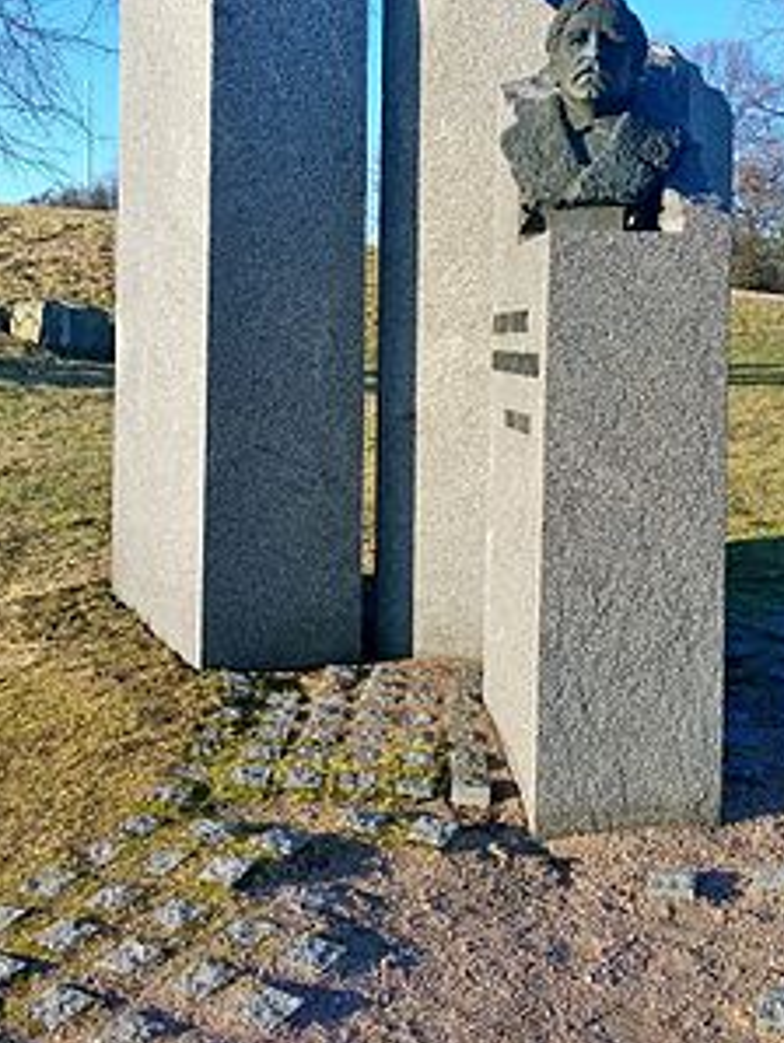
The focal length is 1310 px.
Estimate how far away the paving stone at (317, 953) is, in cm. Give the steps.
Opposite edges: (288, 955), (346, 955)
Physical size ~ 13.1 cm
Size in the image = 346 - 288 = 58 px
Depth = focal length * physical size / size in the image = 1310 * 13.1 / 58 = 295.9 cm
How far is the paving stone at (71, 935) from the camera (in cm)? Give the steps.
Opposite edges: (45, 951), (93, 922)
Physical size ~ 13.1 cm
Size in the image = sqrt((93 - 45)**2 + (951 - 922)**2) = 56 px
Depth = focal length * physical size / size in the image = 1310 * 13.1 / 56 = 306.4 cm
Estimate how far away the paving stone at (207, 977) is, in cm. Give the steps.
Opposite edges: (180, 992), (230, 965)
Physical size ~ 12.5 cm
Size in the image = sqrt((230 - 180)**2 + (992 - 965)**2) = 57 px
Depth = focal length * physical size / size in the image = 1310 * 12.5 / 57 = 287.3 cm
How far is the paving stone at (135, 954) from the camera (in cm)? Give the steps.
Opposite edges: (103, 969), (158, 942)
Physical size ~ 13.8 cm
Size in the image = sqrt((158 - 103)**2 + (969 - 942)**2) = 61 px
Depth = focal length * physical size / size in the image = 1310 * 13.8 / 61 = 296.4 cm
